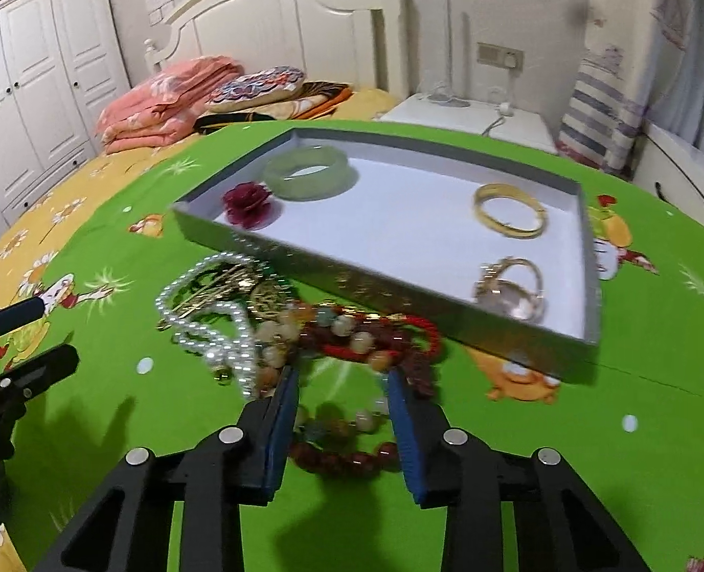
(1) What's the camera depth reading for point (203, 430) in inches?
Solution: 5.1 inches
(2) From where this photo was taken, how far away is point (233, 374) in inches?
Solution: 5.8 inches
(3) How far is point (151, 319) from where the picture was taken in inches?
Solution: 7.2 inches
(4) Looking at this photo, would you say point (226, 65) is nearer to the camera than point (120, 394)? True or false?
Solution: false
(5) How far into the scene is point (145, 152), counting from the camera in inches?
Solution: 41.1 inches
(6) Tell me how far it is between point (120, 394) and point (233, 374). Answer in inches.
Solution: 3.3 inches
